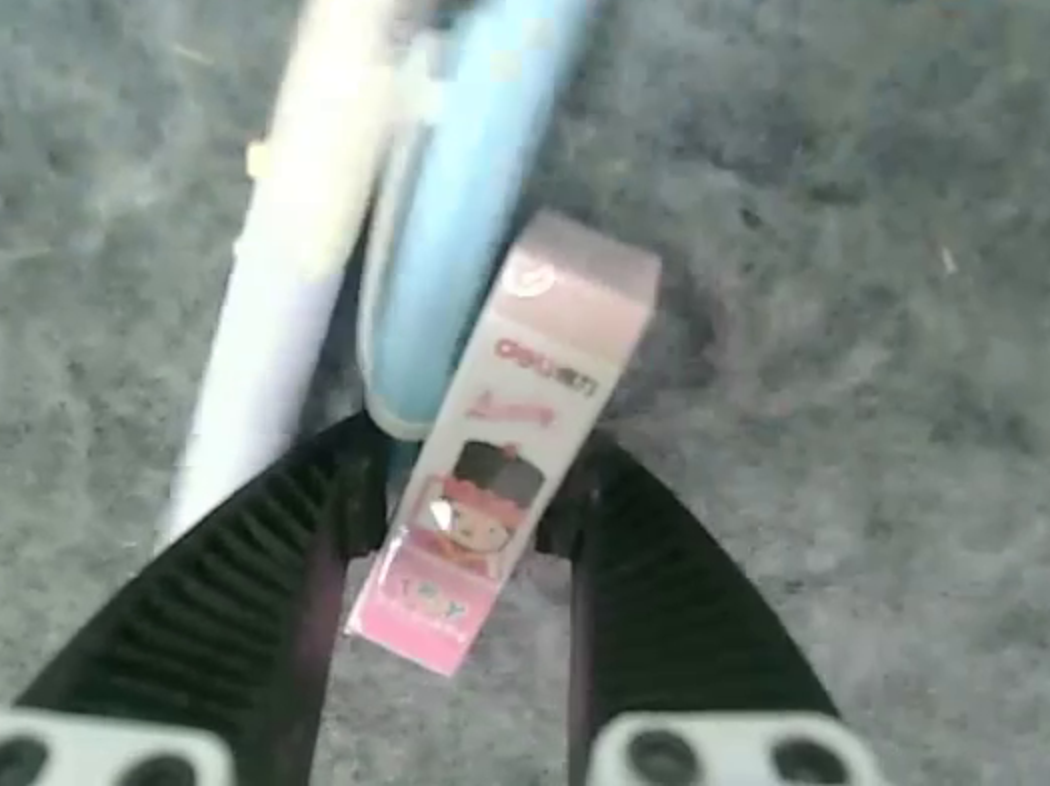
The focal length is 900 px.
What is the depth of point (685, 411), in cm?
12.1
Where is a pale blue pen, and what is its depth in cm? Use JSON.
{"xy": [489, 107], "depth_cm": 9.4}
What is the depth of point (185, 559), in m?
0.097
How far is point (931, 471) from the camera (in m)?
0.123
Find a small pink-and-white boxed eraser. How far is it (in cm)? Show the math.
Position in the image: (509, 355)
Endpoints: (438, 414), (566, 472)
Span in pixels = sqrt((566 - 438)^2 + (472 - 414)^2) = 141 px
Physical span: about 1.6 cm
Distance from the camera = focal length * physical span / span in pixels = 900 * 1.6 / 141 = 10.2 cm
